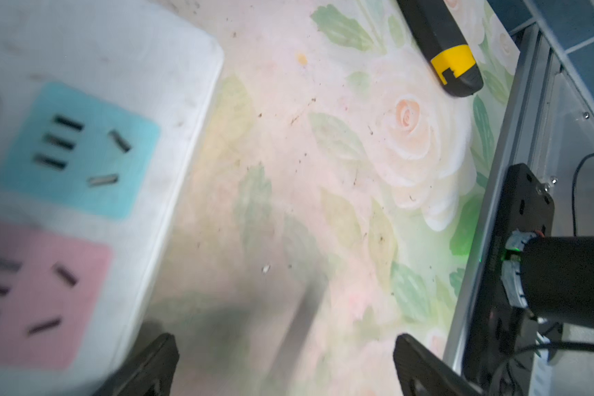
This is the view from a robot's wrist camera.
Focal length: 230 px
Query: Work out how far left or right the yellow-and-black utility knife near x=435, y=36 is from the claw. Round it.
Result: It comes to 12 centimetres right.
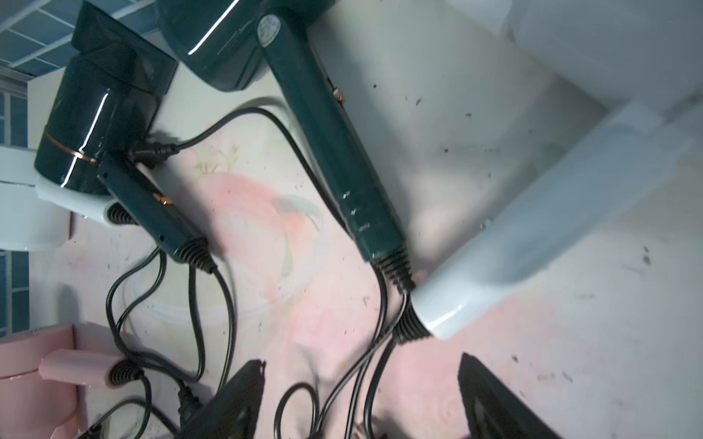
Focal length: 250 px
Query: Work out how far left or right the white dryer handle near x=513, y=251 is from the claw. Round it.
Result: It comes to 8 centimetres right.
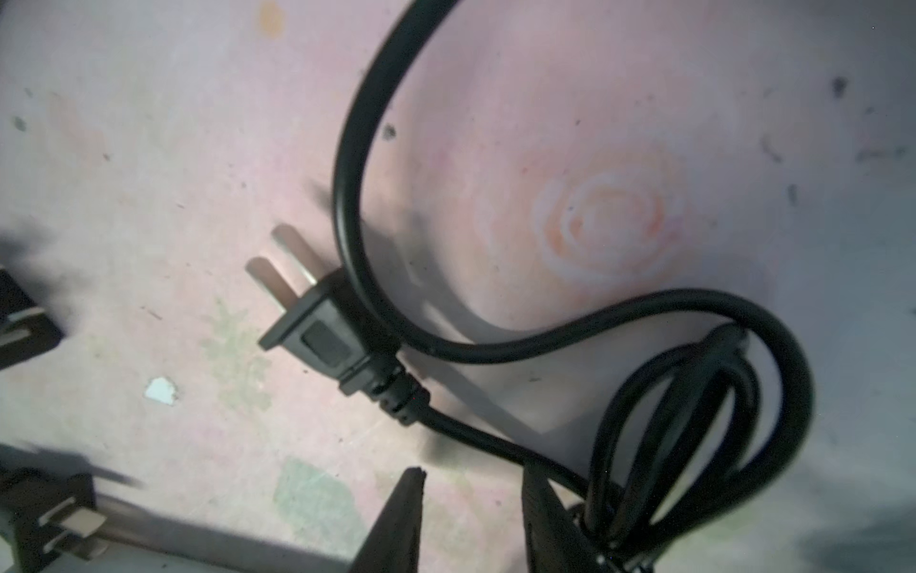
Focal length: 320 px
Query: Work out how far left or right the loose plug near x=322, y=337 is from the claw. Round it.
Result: It comes to 3 centimetres left.
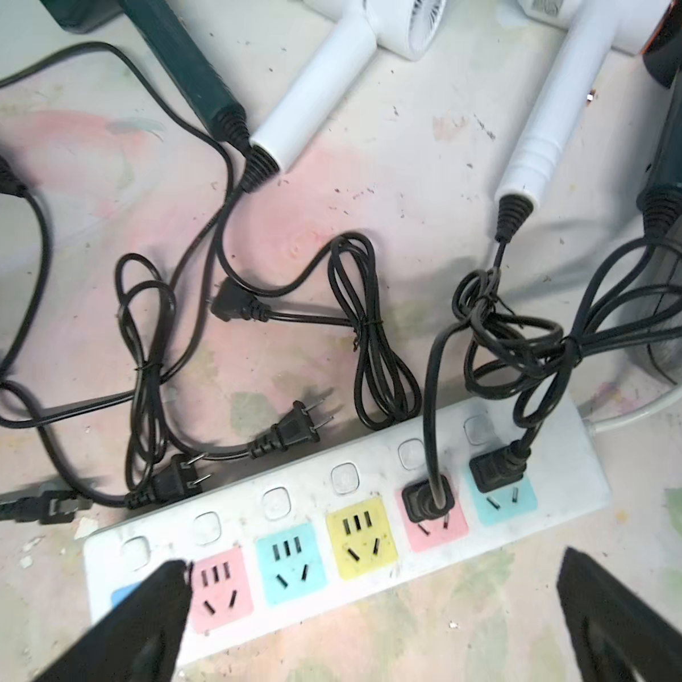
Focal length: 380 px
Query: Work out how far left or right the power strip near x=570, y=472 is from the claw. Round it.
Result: It comes to 12 centimetres right.
